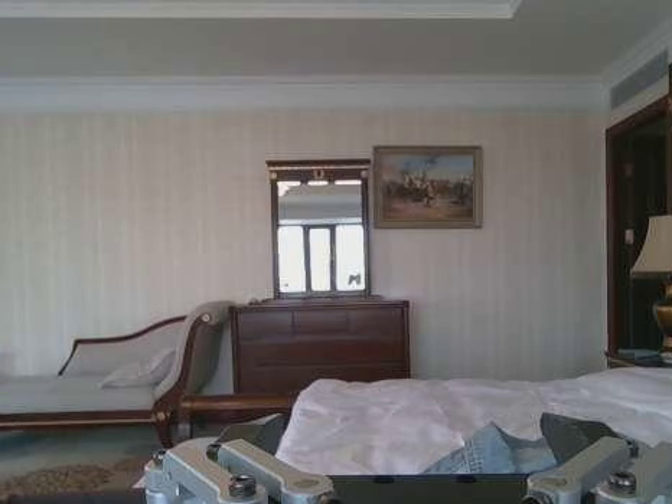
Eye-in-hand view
The distance between the lens and the surface at [74, 221] is 4.2 m.
The surface at [493, 192] lies at roughly 4.2 m from the camera.
As far as I can tell, the surface at [299, 78] is 4.2 m from the camera.
Between the surface at [493, 192] and the surface at [274, 111], the distance is 1.7 m.
